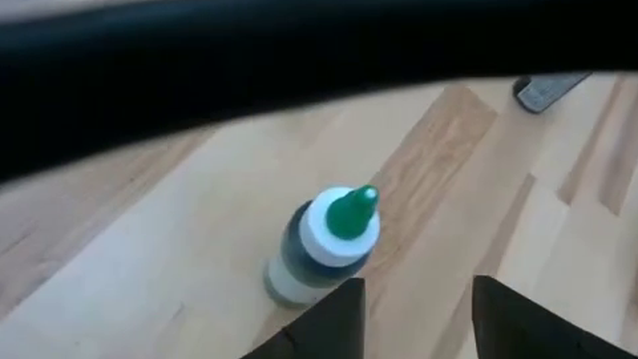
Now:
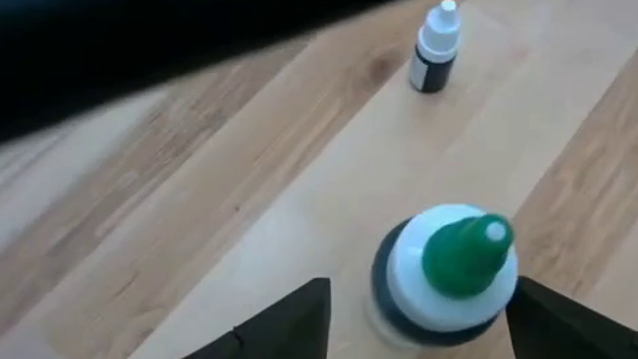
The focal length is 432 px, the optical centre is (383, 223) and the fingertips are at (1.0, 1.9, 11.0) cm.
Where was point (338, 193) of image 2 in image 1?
[220, 176]
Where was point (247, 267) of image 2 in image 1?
[141, 228]
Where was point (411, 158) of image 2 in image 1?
[279, 154]
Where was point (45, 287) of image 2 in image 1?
out of view
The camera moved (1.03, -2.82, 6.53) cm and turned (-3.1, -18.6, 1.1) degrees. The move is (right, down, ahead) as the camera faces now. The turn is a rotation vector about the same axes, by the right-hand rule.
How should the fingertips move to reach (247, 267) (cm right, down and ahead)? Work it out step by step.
Match in image 1: (141, 228)
Lens distortion: small
With the camera's turn undone = (141, 228) rotated by (3.1, 18.6, -1.1) degrees = (302, 208)
Parallax in y = 208 - 267 = -59 px
Pixels from centre = 208 - 223 = -15 px
Depth = (focal length * move down - pixels from centre * move ahead) / parallax = (432 * (-2.82) - (-15) * 6.53) / (-59) = (-1218.24 - (-97.95)) / (-59) = -1120.29 / (-59) = 19.0 cm
Right of the camera = (x - centre x) * depth / focal length = (247 - 383) * 19.0 / 432 = -6.0 cm
Down from the camera = (y - centre y) * depth / focal length = (267 - 223) * 19.0 / 432 = 1.9 cm
Offset = (right, down, depth) - fingertips = (-6.0, 1.9, 19.0) - (1.0, 1.9, 11.0) = (-7.0, 0.0, 8.0) cm
Is that point where the fingertips would close? no
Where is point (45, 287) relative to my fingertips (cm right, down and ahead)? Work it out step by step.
Match in image 1: out of view, so can't triangulate
Depth by eye ≈ 18.3 cm
Right of the camera ≈ -14.5 cm
Down from the camera ≈ 2.7 cm
Offset = (right, down, depth) - fingertips = (-14.5, 2.7, 18.3) - (1.0, 1.9, 11.0) = (-15.5, 0.8, 7.3) cm
Is that point where the fingertips would close? no
